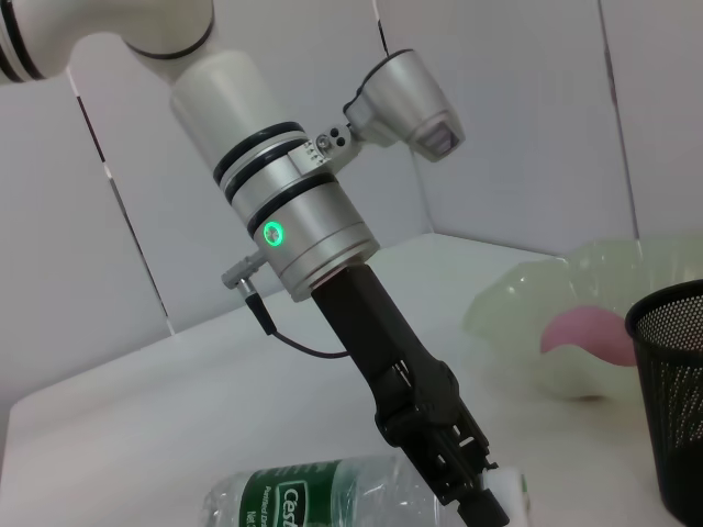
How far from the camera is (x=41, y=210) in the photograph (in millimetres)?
803

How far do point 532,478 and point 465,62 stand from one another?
51.5 cm

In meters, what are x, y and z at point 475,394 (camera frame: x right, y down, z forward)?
(0.091, 0.102, 0.523)

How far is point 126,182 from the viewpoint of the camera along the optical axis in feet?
2.736

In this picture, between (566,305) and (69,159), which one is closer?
(566,305)

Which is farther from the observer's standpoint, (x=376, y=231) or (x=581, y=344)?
(x=376, y=231)

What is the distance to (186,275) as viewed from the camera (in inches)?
34.93

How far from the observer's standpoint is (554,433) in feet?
1.471

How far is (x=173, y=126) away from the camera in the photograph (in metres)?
0.841

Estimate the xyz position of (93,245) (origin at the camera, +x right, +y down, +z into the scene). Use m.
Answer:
(-0.330, -0.025, 0.835)

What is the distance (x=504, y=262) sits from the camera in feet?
2.604

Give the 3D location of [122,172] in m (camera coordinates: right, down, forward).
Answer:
(-0.293, -0.114, 0.829)

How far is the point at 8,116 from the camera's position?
2.519 ft

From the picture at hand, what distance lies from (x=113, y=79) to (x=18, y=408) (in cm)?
40.4

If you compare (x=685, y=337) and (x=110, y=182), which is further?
(x=110, y=182)

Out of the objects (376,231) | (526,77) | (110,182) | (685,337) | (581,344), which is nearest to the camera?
(685,337)

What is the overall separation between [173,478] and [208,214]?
0.424m

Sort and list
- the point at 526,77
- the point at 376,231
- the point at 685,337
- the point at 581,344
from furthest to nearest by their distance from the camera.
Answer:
the point at 376,231 > the point at 526,77 > the point at 581,344 > the point at 685,337

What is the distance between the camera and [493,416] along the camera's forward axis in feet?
1.596

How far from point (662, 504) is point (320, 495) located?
190 mm

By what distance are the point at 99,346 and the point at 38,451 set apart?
0.224 metres

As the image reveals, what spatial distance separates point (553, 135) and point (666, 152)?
0.457 ft

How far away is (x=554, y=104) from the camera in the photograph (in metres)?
0.662
